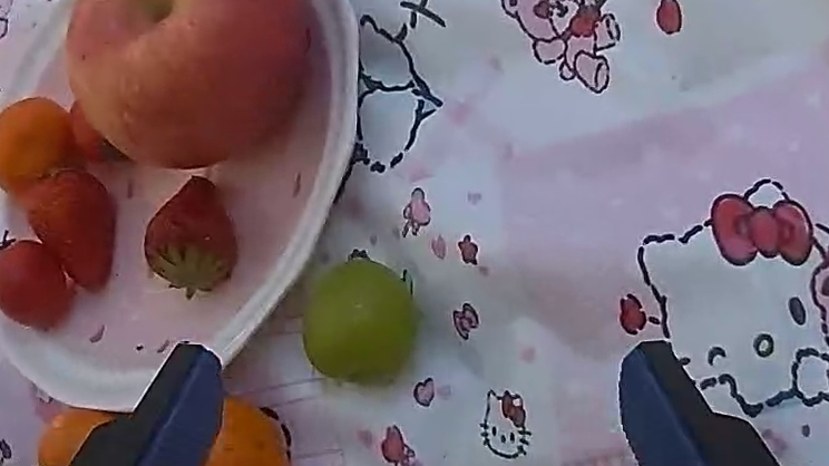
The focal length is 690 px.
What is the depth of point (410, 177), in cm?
19.5
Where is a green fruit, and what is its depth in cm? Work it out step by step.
Position in the image: (358, 308)
Opposite edges: (348, 380), (372, 261)
Size in the image = √((372 − 348)² + (380 − 261)²) = 121 px
Real size ≈ 3.2 cm
Distance = focal length × real size / size in the image = 690 × 3.2 / 121 = 18.2 cm
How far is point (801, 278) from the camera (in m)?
0.134
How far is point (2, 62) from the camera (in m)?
0.304
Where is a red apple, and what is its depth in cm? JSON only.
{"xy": [191, 26], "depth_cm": 18.5}
